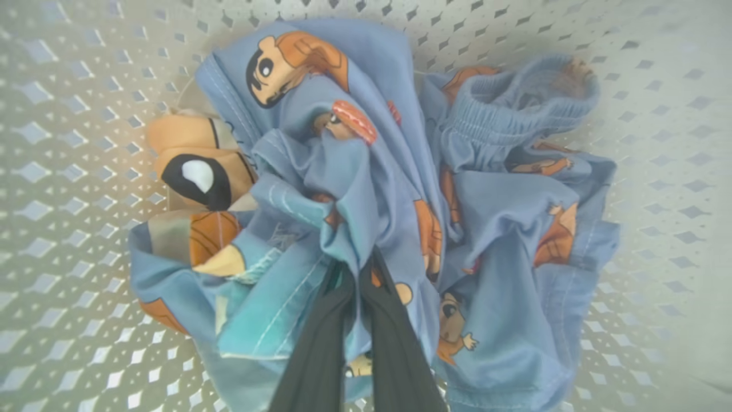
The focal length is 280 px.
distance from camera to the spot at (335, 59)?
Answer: 9.2 cm
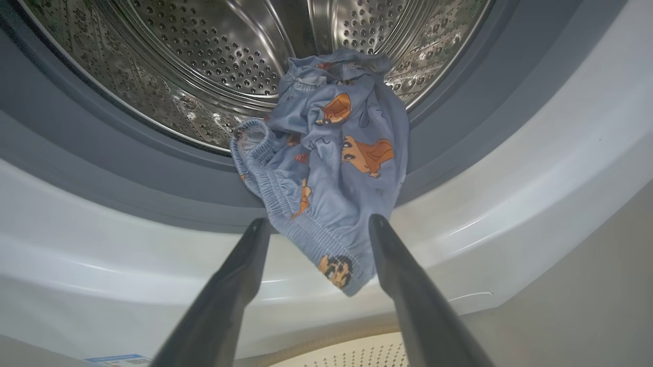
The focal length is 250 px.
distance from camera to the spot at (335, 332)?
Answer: 27.6 cm
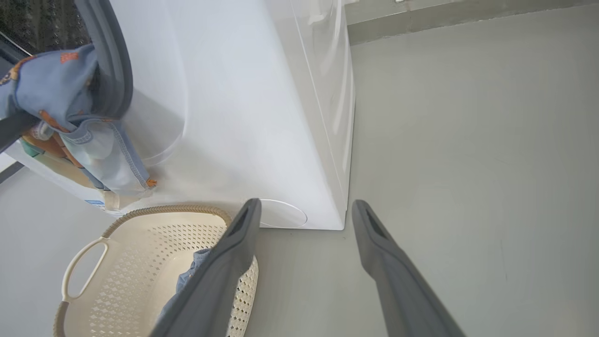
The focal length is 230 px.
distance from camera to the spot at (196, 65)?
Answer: 18.0 cm
